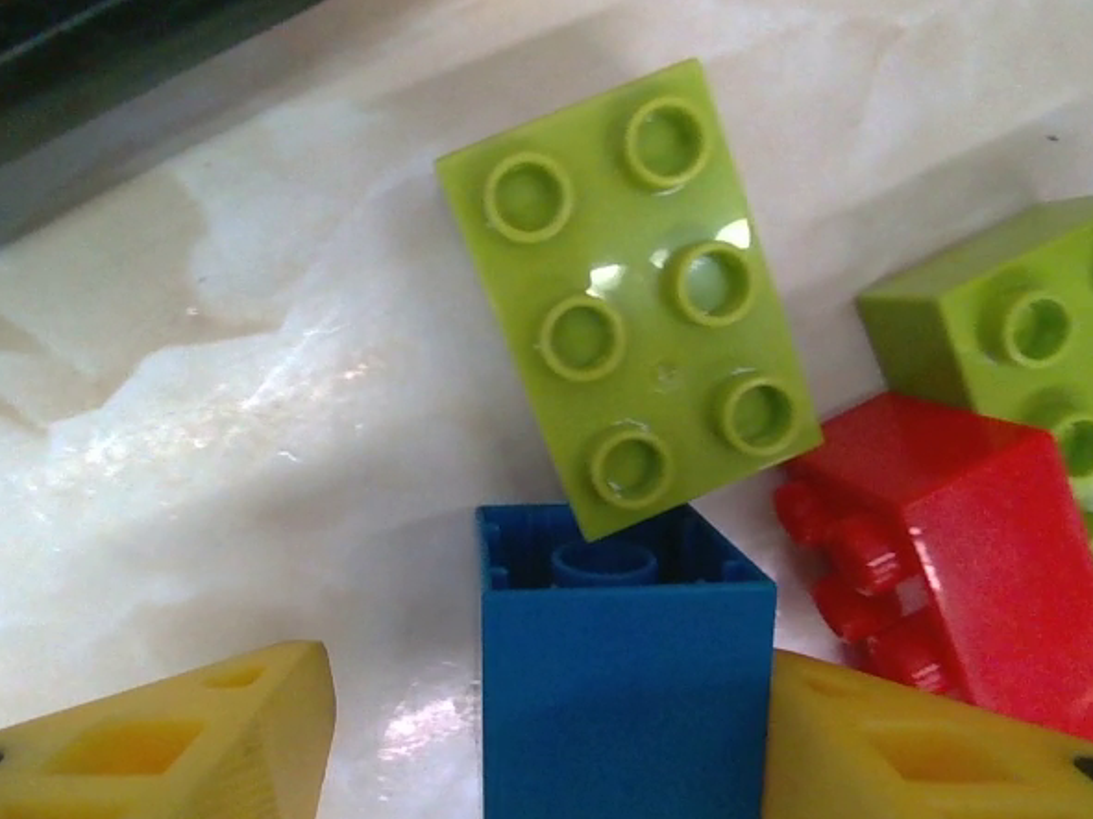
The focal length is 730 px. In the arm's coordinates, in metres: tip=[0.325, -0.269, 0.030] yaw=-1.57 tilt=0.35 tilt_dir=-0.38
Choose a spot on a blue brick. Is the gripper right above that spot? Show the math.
Blue brick: at (624, 745)
Going straight down, the gripper lands at: (534, 681)
Error right in the image: about 0.008 m
Error up in the image: about 0.001 m
Image right, in the arm's axes = (cos(yaw), sin(yaw)) = (cos(-1.57), sin(-1.57)) = (0.001, -1.000)
Image up, in the arm's axes = (-sin(yaw), cos(yaw)) = (1.000, 0.001)
Move = error right * image right + error up * image up = 0.008 * (0.001, -1.000) + 0.001 * (1.000, 0.001) = (0.001, -0.008) m
New position = tip + move = (0.325, -0.269) + (0.001, -0.008) = (0.326, -0.277) m
Length of the move = sqrt(0.001^2 + (-0.008)^2) = 0.008 m
Lined up (within 0.02 m)? 0.008 < 0.02, so yes
